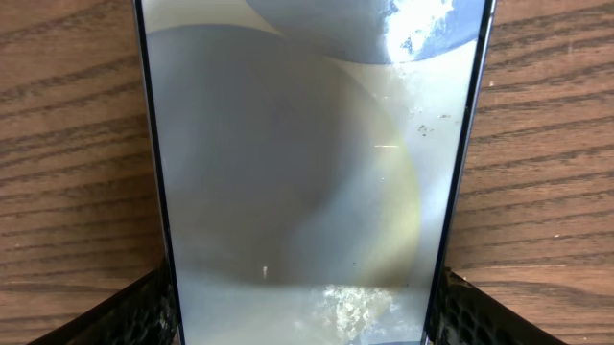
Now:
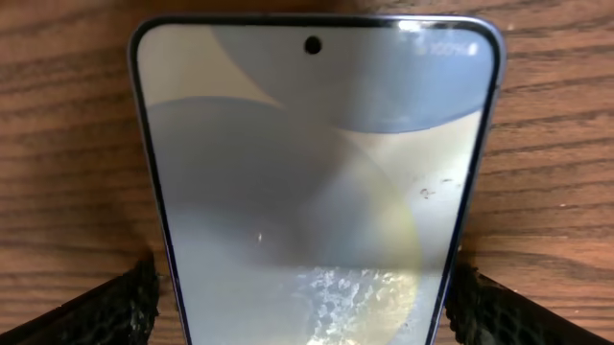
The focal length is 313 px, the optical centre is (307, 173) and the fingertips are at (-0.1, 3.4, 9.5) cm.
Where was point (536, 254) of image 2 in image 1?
[538, 283]
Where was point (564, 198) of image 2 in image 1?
[558, 229]
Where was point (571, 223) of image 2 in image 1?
[567, 252]
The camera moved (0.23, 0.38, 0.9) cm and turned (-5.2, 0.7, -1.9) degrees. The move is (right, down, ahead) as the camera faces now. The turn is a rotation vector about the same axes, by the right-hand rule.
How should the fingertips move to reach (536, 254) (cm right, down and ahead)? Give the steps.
Match in image 1: (538, 283)
Lens distortion: small
Without the rotation = (538, 283) rotated by (5.2, -0.7, 1.9) degrees = (523, 258)
Parallax in x = 523 - 536 = -13 px
Pixels from centre = 523 - 307 = 216 px
Depth = (focal length · move right - pixels from centre · move ahead) / parallax = (313 · 0.23 - 216 · 0.9) / (-13) = (71.99 - 194.4) / (-13) = -122.41 / (-13) = 9.4 cm
Right of the camera ≈ 7.0 cm
Down from the camera ≈ 2.5 cm
From the fingertips = (right, down, depth) - fingertips = (7.0, 2.5, 9.4) - (-0.1, 3.4, 9.5) = (7.1, -0.9, -0.1) cm
Between the fingers? no
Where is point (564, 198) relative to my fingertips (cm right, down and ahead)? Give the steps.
Match in image 1: (558, 229)
Lens distortion: small
Without the rotation = (558, 229) rotated by (5.2, -0.7, 1.9) degrees = (547, 208)
Parallax in x = 547 - 564 = -17 px
Pixels from centre = 547 - 307 = 240 px
Depth = (focal length · move right - pixels from centre · move ahead) / parallax = (313 · 0.23 - 240 · 0.9) / (-17) = (71.99 - 216) / (-17) = -144.01 / (-17) = 8.5 cm
Right of the camera = (x - centre x) · depth / focal length = (564 - 307) · 8.5 / 313 = 7.0 cm
Down from the camera = (y - centre y) · depth / focal length = (198 - 173) · 8.5 / 313 = 0.7 cm
From the fingertips = (right, down, depth) - fingertips = (7.0, 0.7, 8.5) - (-0.1, 3.4, 9.5) = (7.1, -2.7, -1.0) cm
Between the fingers? no
